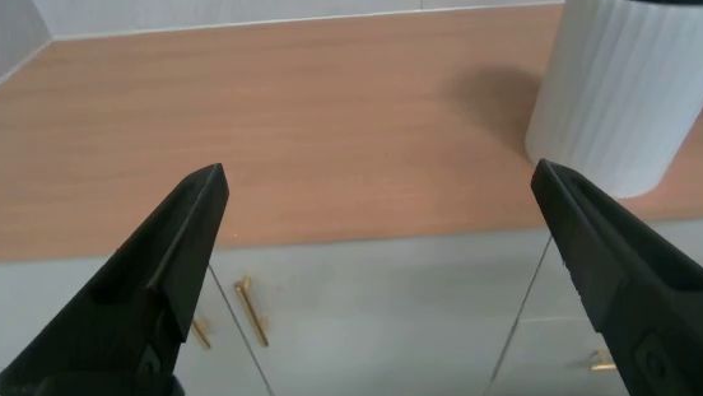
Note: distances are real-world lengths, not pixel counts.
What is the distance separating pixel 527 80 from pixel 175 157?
53.5 centimetres

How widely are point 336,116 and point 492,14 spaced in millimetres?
497

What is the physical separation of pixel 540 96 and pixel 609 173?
0.110m

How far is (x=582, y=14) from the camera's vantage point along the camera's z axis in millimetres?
371

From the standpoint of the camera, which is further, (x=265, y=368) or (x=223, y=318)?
(x=265, y=368)

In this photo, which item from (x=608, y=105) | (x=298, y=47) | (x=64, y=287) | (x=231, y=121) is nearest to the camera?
(x=608, y=105)

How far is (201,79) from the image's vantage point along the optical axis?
704mm

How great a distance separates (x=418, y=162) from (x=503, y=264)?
0.535 feet

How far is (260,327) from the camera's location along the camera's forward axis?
57.1cm

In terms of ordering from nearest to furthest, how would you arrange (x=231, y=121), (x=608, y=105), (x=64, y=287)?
(x=608, y=105) → (x=64, y=287) → (x=231, y=121)

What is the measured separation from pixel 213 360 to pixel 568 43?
657 mm

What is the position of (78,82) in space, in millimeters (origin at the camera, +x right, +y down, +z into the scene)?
(-480, -204, 723)

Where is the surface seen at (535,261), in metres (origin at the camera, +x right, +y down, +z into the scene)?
(0.228, 0.079, 0.513)

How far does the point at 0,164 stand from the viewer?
553 mm

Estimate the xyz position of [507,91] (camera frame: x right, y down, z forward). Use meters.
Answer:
(0.237, -0.162, 0.627)

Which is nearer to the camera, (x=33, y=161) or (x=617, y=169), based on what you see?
(x=617, y=169)

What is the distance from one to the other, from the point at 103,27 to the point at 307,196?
2.347ft

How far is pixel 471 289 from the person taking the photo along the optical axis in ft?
1.810

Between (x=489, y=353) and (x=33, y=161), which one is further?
(x=489, y=353)

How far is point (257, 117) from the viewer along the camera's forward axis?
60.1 centimetres

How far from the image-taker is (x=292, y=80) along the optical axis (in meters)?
0.684

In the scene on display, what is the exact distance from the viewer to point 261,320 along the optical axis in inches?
22.57

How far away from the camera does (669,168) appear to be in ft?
1.591
